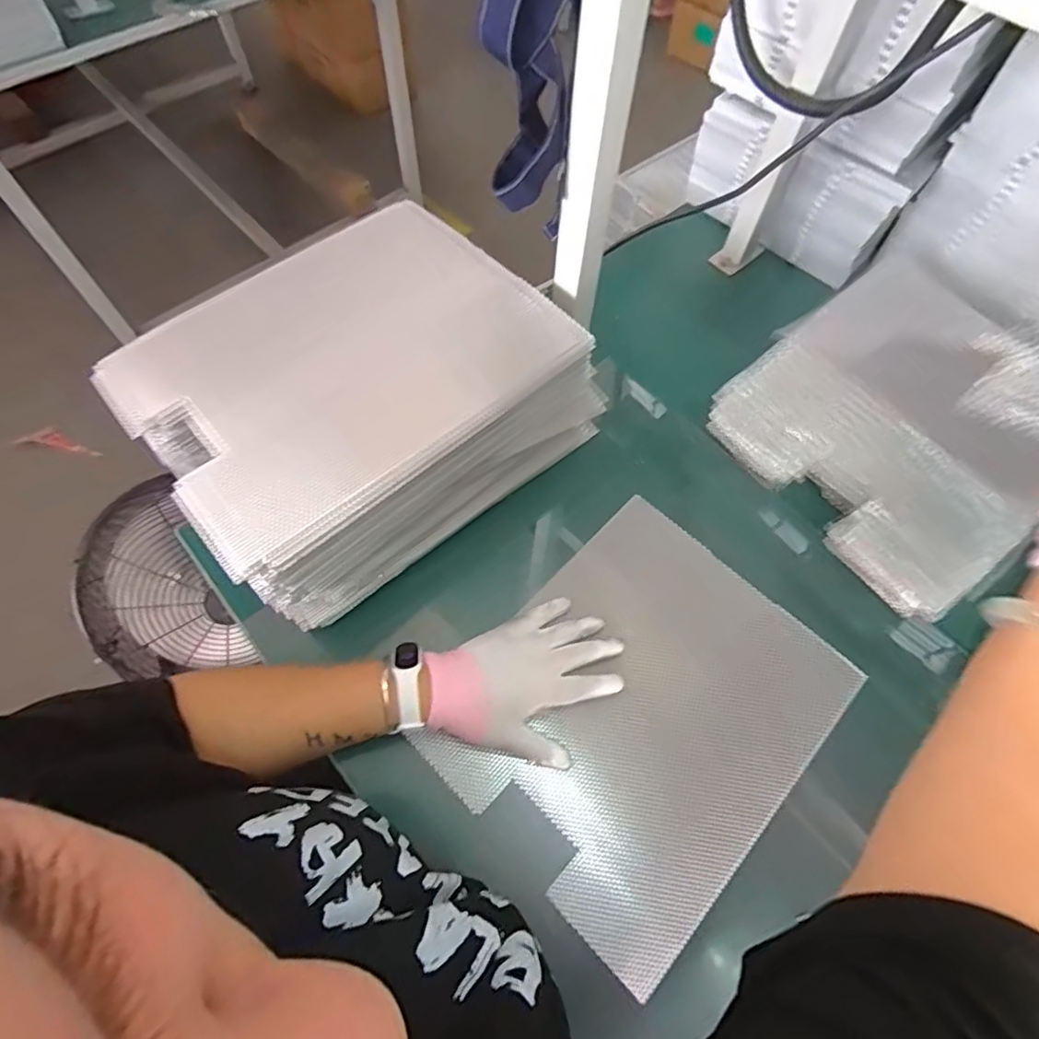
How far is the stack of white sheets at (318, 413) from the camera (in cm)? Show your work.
Edge pixels: (197, 534), (538, 289)
Actual size ≈ 41.6 cm
Size in pixels = √((538 − 197)² + (534 − 289)²) = 420 px
Focal length ≈ 570 px
Depth = focal length × actual size / size in pixels = 570 × 41.6 / 420 = 56.5 cm
